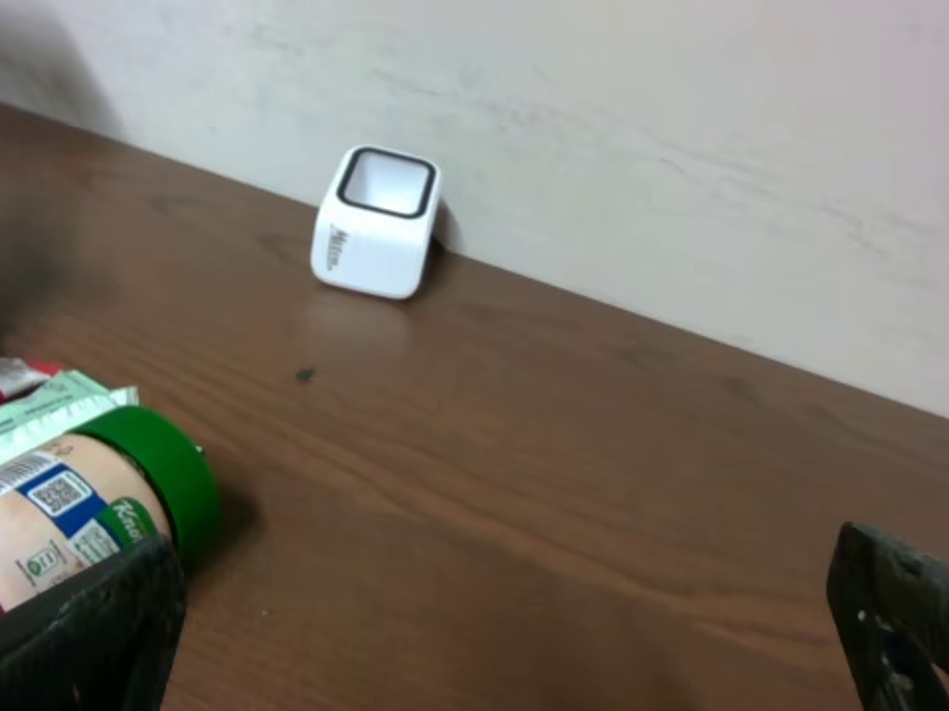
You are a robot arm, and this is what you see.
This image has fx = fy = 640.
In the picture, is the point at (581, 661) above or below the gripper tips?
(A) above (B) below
B
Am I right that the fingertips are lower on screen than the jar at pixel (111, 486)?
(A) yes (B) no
A
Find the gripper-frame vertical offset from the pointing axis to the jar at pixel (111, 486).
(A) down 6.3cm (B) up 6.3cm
A
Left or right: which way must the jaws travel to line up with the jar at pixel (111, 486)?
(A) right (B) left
B
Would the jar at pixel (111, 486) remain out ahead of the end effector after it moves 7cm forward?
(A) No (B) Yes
B
